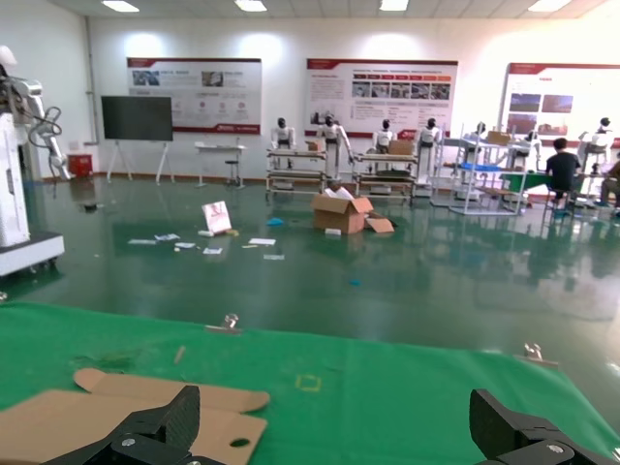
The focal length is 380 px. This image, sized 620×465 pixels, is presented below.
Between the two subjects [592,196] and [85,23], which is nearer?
[592,196]

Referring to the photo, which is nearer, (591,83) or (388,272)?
(388,272)

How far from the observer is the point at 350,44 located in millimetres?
6755

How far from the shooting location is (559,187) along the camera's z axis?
5725 millimetres

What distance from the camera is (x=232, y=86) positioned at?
6.989 meters

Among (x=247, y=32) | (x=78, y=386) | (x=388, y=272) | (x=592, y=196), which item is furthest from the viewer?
(x=247, y=32)

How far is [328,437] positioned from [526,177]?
6.366m

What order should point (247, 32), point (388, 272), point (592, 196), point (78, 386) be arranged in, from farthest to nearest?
point (247, 32) → point (592, 196) → point (388, 272) → point (78, 386)

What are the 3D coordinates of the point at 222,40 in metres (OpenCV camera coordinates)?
(-1.636, -3.553, 6.872)

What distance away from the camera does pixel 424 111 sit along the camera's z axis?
6890mm

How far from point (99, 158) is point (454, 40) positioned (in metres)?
7.031

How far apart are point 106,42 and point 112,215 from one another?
4.296m

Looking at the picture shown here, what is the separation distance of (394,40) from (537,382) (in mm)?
7193

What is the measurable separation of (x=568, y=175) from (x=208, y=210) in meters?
5.226

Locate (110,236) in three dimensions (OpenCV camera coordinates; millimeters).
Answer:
(-2054, 19, 3854)

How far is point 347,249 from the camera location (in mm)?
3931

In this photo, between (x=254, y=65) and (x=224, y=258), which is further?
(x=254, y=65)

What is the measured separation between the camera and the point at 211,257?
3449 mm

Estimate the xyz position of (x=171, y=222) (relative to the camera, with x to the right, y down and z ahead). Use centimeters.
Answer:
(-167.8, -15.2, 454.0)

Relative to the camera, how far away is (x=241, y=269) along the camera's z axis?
319.7cm

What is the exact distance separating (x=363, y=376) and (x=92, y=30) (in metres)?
8.638

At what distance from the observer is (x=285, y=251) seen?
3738 mm

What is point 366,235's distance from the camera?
4484mm
